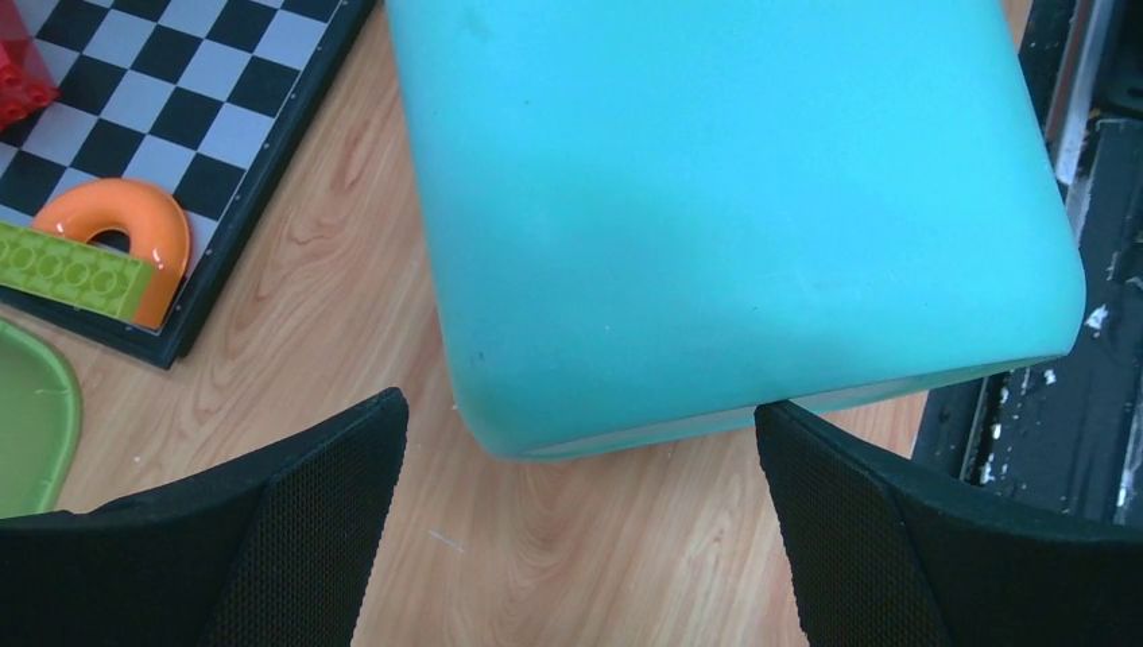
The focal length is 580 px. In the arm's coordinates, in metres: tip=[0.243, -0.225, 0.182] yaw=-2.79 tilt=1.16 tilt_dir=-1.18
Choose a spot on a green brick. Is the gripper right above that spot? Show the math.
Green brick: at (53, 268)
Going straight down, the gripper lands at: (579, 401)
Offset right in the image ≈ -0.291 m
Offset up in the image ≈ 0.087 m
Image right, in the arm's axes = (cos(yaw), sin(yaw)) = (cos(-2.79), sin(-2.79)) = (-0.939, -0.344)
Image up, in the arm's axes = (-sin(yaw), cos(yaw)) = (0.344, -0.939)
Move = offset right × image right + offset up × image up = -0.291 × (-0.939, -0.344) + 0.087 × (0.344, -0.939) = (0.303, 0.018) m
Target = tip + move = (0.243, -0.225) + (0.303, 0.018) = (0.546, -0.207) m
Length of the move = √(0.303² + 0.018²) = 0.304 m
Lined up (within 0.02 m)? 0.304 ≥ 0.02, so no
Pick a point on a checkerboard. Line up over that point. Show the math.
Checkerboard: at (192, 77)
Going straight down, the gripper lands at: (579, 401)
Offset right in the image ≈ -0.258 m
Offset up in the image ≈ 0.221 m
Image right, in the arm's axes = (cos(yaw), sin(yaw)) = (cos(-2.79), sin(-2.79)) = (-0.939, -0.344)
Image up, in the arm's axes = (-sin(yaw), cos(yaw)) = (0.344, -0.939)
Move = offset right × image right + offset up × image up = -0.258 × (-0.939, -0.344) + 0.221 × (0.344, -0.939) = (0.318, -0.119) m
Target = tip + move = (0.243, -0.225) + (0.318, -0.119) = (0.561, -0.344) m
Length of the move = √(0.318² + (-0.119)²) = 0.340 m
Lined up before the move (within 0.02 m)? 0.340 ≥ 0.02, so no
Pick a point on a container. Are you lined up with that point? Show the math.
Container: at (744, 216)
Going straight down, the gripper lands at: (579, 401)
Offset right in the image ≈ 0.040 m
Offset up in the image ≈ 0.040 m
Image right, in the arm's axes = (cos(yaw), sin(yaw)) = (cos(-2.79), sin(-2.79)) = (-0.939, -0.344)
Image up, in the arm's axes = (-sin(yaw), cos(yaw)) = (0.344, -0.939)
Move = offset right × image right + offset up × image up = 0.040 × (-0.939, -0.344) + 0.040 × (0.344, -0.939) = (-0.024, -0.051) m
Target = tip + move = (0.243, -0.225) + (-0.024, -0.051) = (0.219, -0.276) m
Length of the move = √((-0.024)² + (-0.051)²) = 0.056 m
Lined up (within 0.02 m)? 0.056 ≥ 0.02, so no
